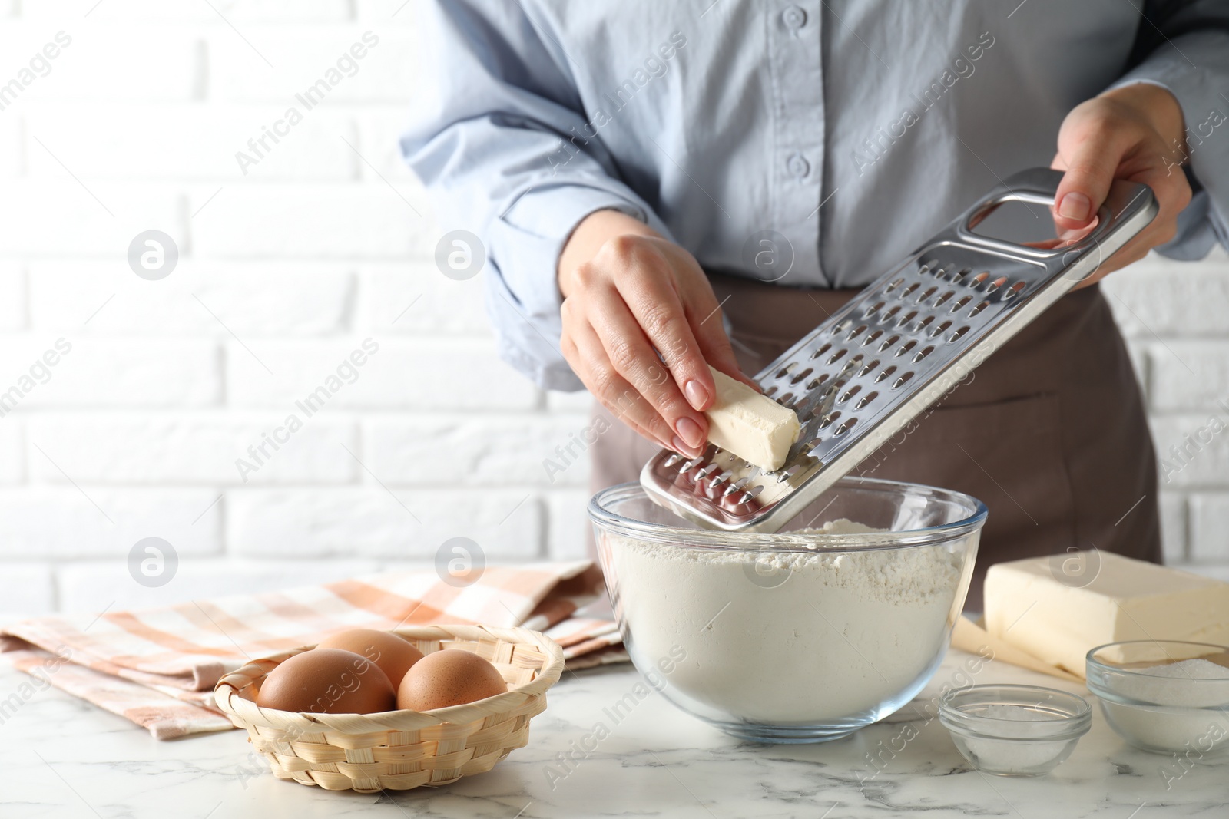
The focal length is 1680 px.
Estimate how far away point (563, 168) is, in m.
1.01
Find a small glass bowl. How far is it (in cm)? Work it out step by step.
Location: (1014, 727)
Opposite edges: (939, 720), (1087, 731)
Apparent size = sqrt((1087 - 939)^2 + (731 - 720)^2) = 148 px
Real size: about 6.2 cm
Distance from the camera = focal length * real size / apparent size = 1680 * 6.2 / 148 = 70.4 cm
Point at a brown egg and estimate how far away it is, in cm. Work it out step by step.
Location: (327, 684)
Opposite edges: (261, 684), (392, 687)
Apparent size = sqrt((392 - 261)^2 + (687 - 684)^2) = 131 px
Real size: about 5.5 cm
Distance from the camera = focal length * real size / apparent size = 1680 * 5.5 / 131 = 70.5 cm
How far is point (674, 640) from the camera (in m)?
0.73
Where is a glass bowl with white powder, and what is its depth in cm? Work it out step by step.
Location: (792, 603)
Opposite edges: (614, 614), (965, 592)
Apparent size = sqrt((965 - 614)^2 + (614 - 592)^2) = 352 px
Real size: about 15.0 cm
Distance from the camera = focal length * real size / apparent size = 1680 * 15.0 / 352 = 71.6 cm
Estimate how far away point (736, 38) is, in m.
0.99
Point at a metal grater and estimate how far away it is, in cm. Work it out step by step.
Location: (895, 356)
Opposite edges: (681, 515), (1134, 183)
Apparent size = sqrt((1134 - 681)^2 + (515 - 183)^2) = 562 px
Real size: about 25.3 cm
Distance from the camera = focal length * real size / apparent size = 1680 * 25.3 / 562 = 75.6 cm
